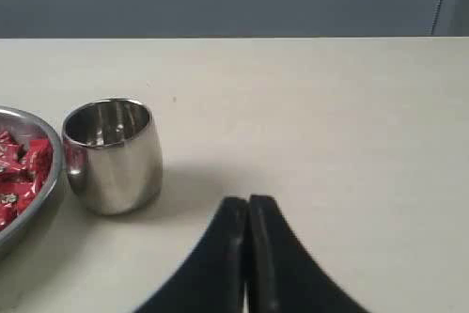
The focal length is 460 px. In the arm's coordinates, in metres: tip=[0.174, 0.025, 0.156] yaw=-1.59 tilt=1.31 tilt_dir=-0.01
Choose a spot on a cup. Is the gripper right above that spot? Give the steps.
Cup: pixel (114, 155)
Going straight down, the gripper lands: below the picture
Offset right in the picture: about -0.098 m
Offset up in the picture: about 0.173 m
Picture right, in the arm's axes = (cos(yaw), sin(yaw)) = (cos(-1.59), sin(-1.59)) = (-0.019, -1.000)
Picture up, in the arm's axes = (-sin(yaw), cos(yaw)) = (1.000, -0.019)
Move = offset right * picture right + offset up * picture up = -0.098 * (-0.019, -1.000) + 0.173 * (1.000, -0.019) = (0.175, 0.095) m
Goal = tip + move = (0.174, 0.025) + (0.175, 0.095) = (0.349, 0.120) m
Length of the move = sqrt(0.175^2 + 0.095^2) = 0.199 m
Lined up (within 0.02 m)? 0.199 >= 0.02, so no
